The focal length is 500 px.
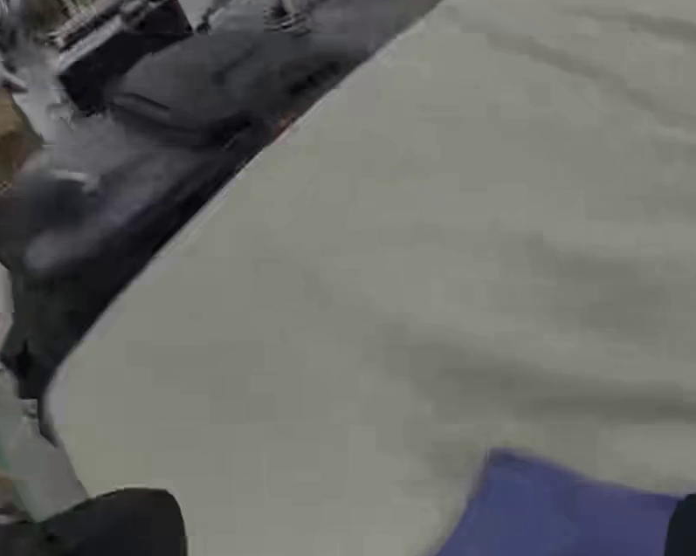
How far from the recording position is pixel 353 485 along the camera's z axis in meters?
0.256

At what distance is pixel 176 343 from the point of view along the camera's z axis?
33.8 centimetres

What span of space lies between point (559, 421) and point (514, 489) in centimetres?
4.4

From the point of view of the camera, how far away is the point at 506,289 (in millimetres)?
290

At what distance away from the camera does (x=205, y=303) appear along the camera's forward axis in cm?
34.9

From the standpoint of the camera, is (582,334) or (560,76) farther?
(560,76)

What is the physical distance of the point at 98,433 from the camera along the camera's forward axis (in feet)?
1.026

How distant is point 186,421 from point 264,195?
0.183 m

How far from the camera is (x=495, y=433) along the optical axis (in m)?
0.249

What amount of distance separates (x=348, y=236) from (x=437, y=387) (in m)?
0.126

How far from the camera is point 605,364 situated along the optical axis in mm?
248

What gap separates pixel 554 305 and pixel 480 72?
260mm

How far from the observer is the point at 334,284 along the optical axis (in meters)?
0.325

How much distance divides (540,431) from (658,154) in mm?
237

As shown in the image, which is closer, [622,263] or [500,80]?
[622,263]

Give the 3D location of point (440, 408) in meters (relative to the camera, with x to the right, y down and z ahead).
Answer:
(0.050, 0.073, 0.265)

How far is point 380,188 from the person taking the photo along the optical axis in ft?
1.194

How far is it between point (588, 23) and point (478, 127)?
0.751 ft

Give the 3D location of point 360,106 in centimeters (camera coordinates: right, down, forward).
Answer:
(0.8, -15.4, 43.2)

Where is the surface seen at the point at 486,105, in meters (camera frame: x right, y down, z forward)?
(0.116, -0.149, 0.396)

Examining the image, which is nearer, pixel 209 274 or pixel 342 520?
pixel 342 520
